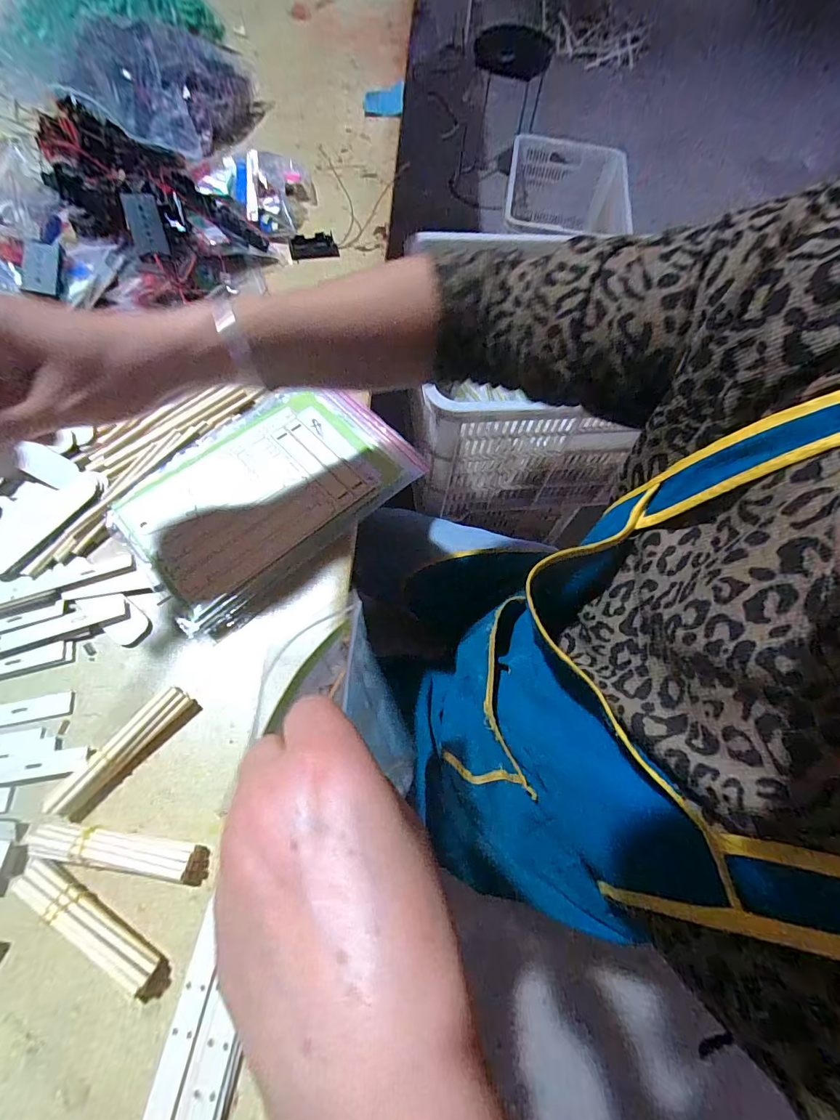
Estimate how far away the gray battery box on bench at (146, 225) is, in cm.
45.2
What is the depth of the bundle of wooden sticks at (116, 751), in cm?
30.3
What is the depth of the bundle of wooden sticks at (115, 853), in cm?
27.9
